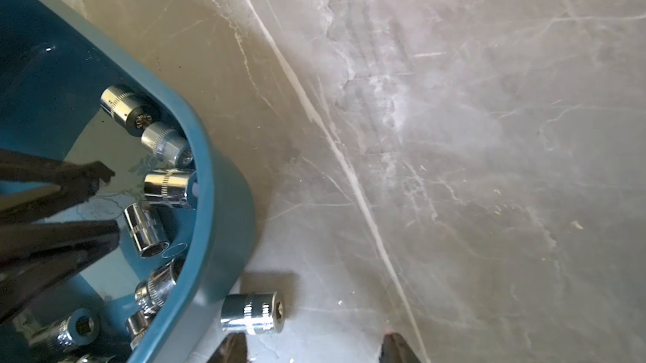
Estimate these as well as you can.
Is the chrome socket at (169, 184) closest to the left or right edge of the photo?
Answer:
left
If the chrome socket at (169, 184) were nudged away from the picture's centre line, which way would it travel, left or right?
Answer:
left
